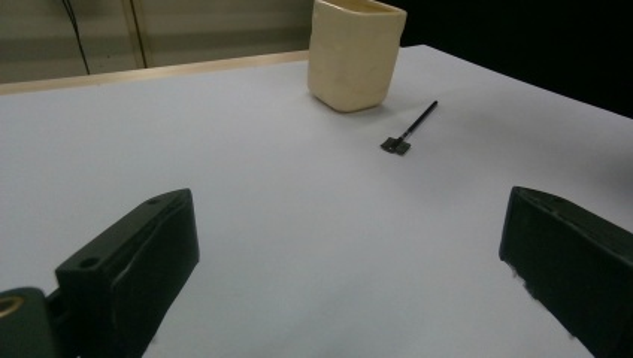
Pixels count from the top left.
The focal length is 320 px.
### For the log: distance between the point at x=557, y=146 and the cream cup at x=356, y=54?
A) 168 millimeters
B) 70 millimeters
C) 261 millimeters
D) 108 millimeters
C

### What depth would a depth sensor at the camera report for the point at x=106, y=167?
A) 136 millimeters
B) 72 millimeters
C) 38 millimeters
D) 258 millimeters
D

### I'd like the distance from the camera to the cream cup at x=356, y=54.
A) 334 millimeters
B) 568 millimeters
A

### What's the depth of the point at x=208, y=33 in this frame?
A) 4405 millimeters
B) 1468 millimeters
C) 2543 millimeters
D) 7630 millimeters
B

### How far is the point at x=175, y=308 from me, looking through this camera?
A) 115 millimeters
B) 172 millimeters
B

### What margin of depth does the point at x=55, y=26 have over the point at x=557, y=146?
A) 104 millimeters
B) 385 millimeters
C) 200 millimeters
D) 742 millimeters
D

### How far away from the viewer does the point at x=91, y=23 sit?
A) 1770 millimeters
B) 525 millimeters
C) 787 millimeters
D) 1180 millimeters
D

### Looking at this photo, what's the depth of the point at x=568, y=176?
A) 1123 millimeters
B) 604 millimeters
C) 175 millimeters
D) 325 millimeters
D

